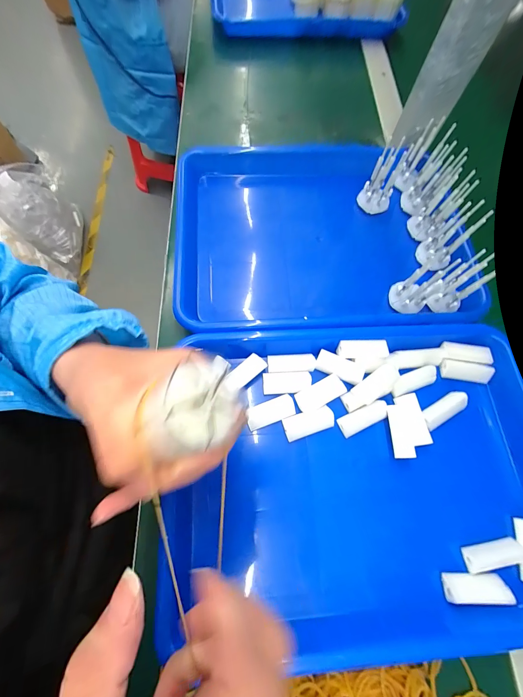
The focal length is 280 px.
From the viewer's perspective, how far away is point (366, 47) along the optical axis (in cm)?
49.1

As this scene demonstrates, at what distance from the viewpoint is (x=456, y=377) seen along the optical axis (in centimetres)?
28.3

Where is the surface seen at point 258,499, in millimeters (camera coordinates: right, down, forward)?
(-3, 130, 245)

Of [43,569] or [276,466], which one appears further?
[276,466]

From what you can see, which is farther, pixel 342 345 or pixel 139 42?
pixel 139 42

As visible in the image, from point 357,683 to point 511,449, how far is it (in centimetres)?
22.8

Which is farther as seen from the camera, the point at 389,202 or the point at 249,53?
the point at 249,53

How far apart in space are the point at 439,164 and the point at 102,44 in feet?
3.55

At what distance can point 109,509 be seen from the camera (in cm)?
14.6

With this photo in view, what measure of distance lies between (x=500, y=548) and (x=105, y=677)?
292 millimetres

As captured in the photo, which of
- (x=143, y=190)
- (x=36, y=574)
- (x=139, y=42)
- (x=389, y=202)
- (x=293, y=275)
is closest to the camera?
(x=36, y=574)

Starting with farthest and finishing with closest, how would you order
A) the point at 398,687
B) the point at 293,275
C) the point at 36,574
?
the point at 293,275 > the point at 398,687 > the point at 36,574

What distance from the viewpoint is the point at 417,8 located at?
1.526 feet

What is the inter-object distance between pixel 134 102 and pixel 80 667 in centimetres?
131.3

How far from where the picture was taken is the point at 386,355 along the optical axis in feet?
0.91

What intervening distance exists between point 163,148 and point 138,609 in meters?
1.32

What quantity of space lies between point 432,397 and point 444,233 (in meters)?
0.18

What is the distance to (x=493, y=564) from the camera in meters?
0.23

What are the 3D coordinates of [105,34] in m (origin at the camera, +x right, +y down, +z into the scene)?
(-0.436, -0.876, 0.791)

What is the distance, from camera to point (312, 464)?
25.4cm

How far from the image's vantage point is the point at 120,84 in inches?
35.84

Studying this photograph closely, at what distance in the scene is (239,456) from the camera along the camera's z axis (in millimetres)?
257

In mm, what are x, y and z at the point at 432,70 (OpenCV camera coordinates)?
(187, -304, 310)
